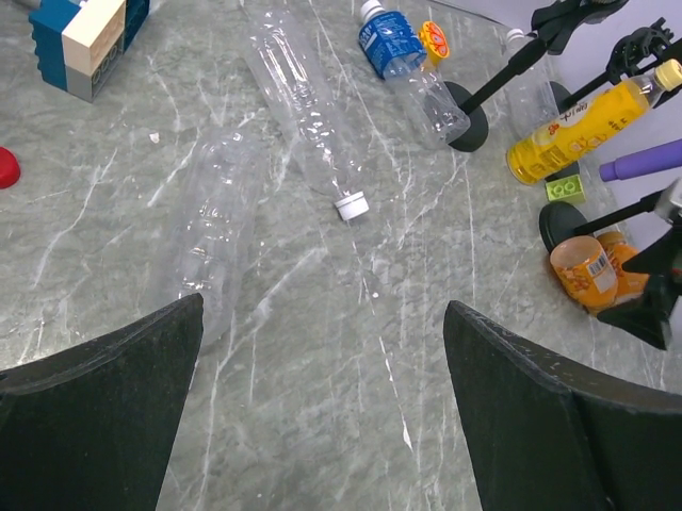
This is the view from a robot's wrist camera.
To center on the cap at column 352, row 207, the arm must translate right.
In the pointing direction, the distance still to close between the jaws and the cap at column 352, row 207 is 22.9 cm.
